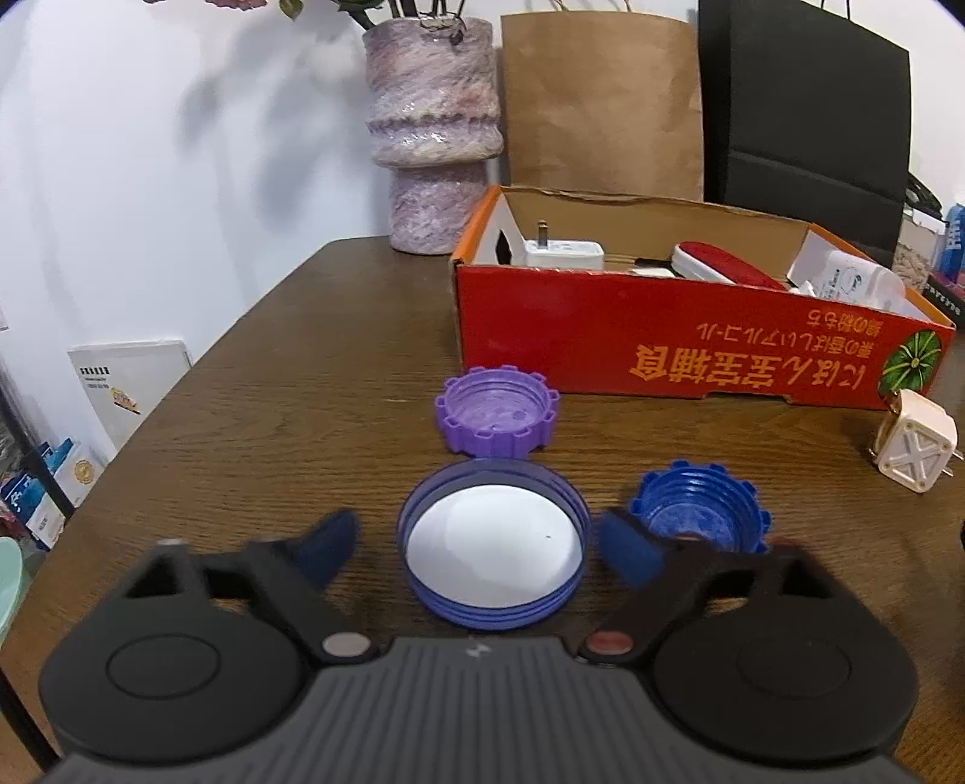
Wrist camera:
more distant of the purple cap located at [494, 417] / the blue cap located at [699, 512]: the purple cap
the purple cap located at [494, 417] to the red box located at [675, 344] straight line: 0.096 m
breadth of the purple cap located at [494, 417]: 0.053 m
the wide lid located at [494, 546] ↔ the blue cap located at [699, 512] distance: 0.077 m
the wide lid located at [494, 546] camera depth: 0.158 m
